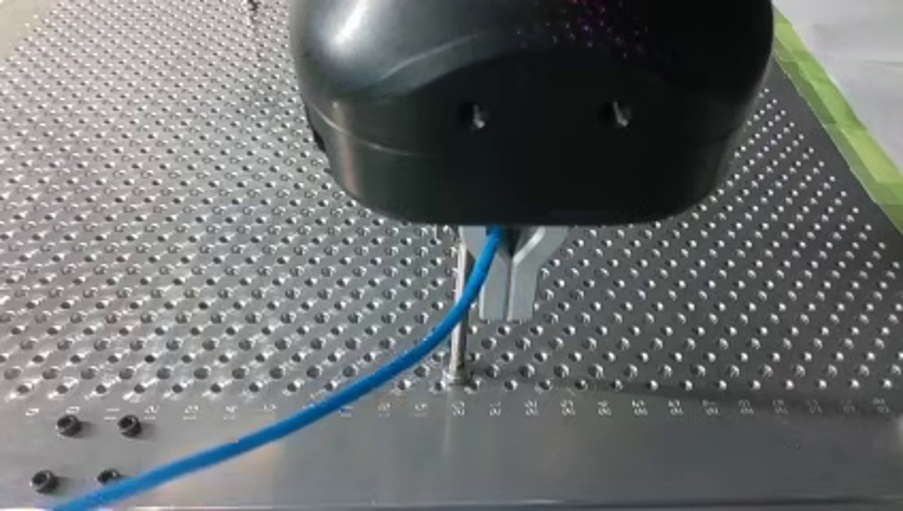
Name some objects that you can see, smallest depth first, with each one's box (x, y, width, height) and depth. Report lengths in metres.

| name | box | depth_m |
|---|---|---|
| black screw | [30, 471, 30, 23] | 0.302 |
| black screw | [117, 415, 26, 24] | 0.326 |
| black screw | [55, 415, 28, 21] | 0.329 |
| green tape | [775, 13, 128, 219] | 0.537 |

